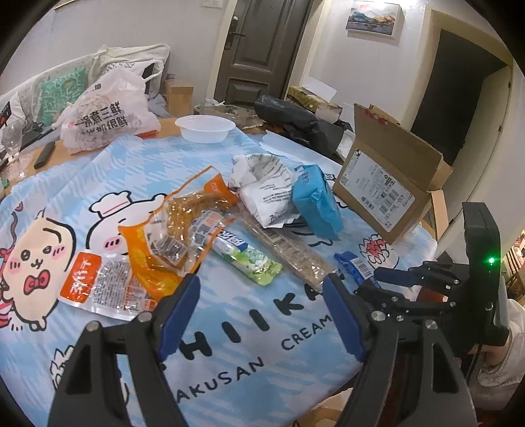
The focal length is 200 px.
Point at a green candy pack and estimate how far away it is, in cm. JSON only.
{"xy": [246, 253], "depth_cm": 19.5}
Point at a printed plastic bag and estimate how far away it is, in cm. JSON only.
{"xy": [105, 122], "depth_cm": 26.9}
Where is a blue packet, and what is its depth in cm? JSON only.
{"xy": [315, 204], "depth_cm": 20.9}
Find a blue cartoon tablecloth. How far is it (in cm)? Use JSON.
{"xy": [230, 328], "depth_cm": 14.7}
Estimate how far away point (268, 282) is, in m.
0.18
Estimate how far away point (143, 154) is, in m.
0.32
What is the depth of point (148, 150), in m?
0.34
